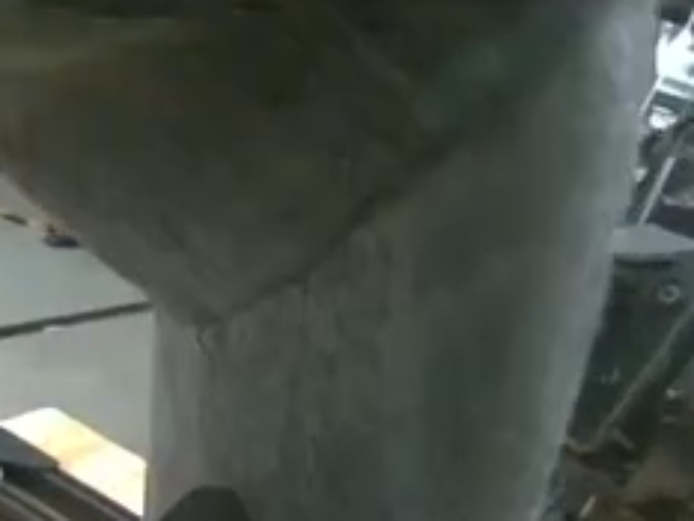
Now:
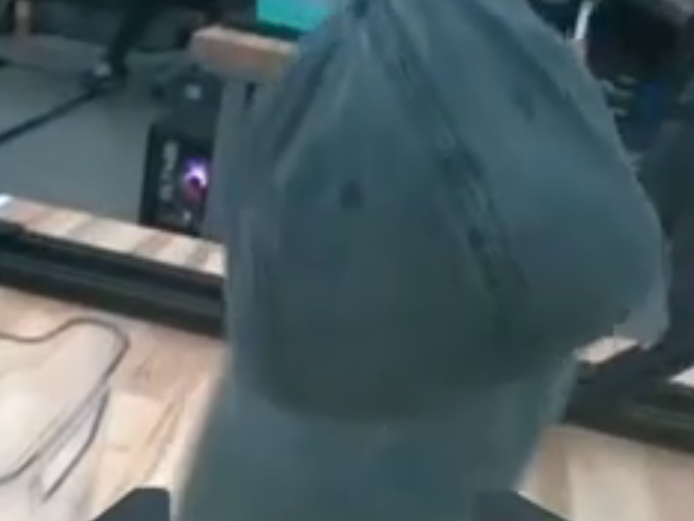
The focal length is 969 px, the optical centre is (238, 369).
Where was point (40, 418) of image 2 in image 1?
out of view
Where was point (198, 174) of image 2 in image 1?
hidden
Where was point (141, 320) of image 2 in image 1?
out of view
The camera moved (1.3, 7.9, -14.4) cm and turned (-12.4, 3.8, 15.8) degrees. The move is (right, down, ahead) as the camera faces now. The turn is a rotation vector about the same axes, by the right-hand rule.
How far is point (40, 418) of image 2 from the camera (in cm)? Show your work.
Same point in image 1: out of view, so can't triangulate
Depth by eye ≈ 58.9 cm
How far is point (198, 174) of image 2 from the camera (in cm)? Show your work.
Same point in image 1: hidden, so can't triangulate
Depth by eye ≈ 259.2 cm
